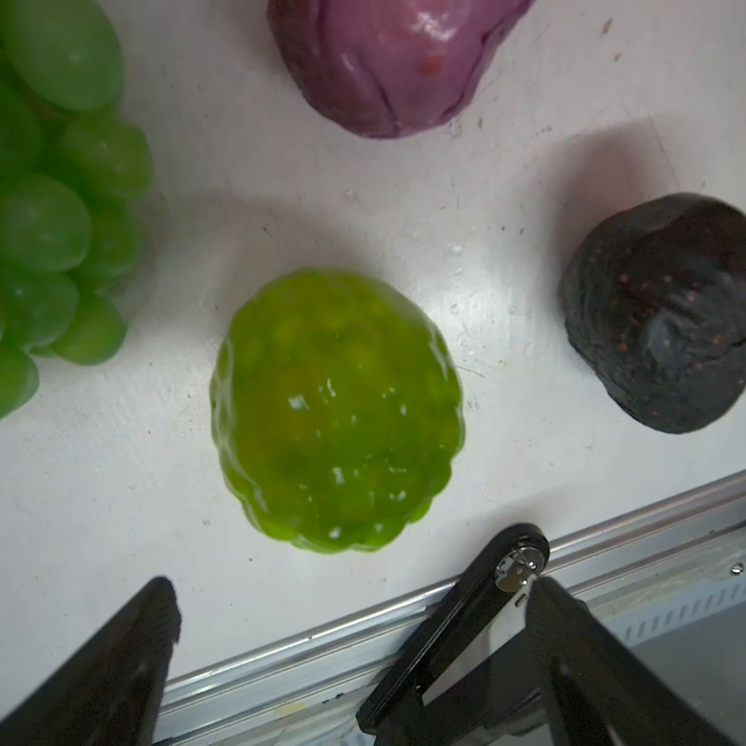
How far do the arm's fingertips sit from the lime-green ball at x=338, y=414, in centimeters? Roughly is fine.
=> 4
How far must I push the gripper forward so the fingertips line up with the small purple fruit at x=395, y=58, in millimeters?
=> 36
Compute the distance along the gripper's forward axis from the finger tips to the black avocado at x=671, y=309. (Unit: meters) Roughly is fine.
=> 0.05
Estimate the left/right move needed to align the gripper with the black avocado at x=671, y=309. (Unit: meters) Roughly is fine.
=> right 0.09
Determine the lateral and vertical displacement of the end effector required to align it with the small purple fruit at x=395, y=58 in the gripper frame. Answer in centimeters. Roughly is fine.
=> right 1; up 10
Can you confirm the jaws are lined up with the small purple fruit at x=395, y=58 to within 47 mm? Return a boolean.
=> False
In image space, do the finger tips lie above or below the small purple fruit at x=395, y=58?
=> Below
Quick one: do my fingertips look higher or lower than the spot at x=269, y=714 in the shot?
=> Higher
